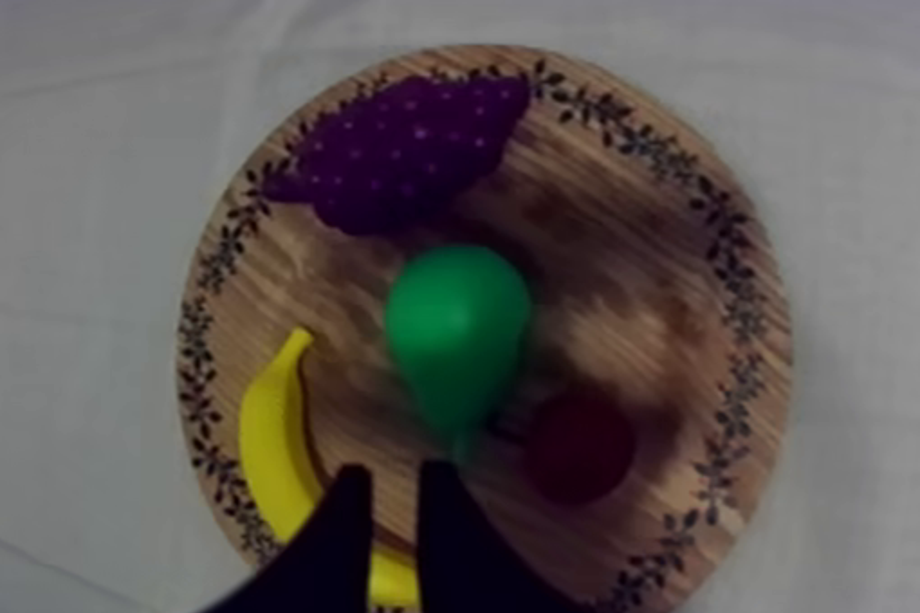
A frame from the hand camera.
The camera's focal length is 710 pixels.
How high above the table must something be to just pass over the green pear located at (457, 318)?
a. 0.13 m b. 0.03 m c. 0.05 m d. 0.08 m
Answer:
c
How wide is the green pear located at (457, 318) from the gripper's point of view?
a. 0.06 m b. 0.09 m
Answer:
a
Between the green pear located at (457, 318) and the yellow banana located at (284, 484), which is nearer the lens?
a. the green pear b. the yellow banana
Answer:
a
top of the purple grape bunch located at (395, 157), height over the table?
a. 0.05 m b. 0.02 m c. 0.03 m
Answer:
a
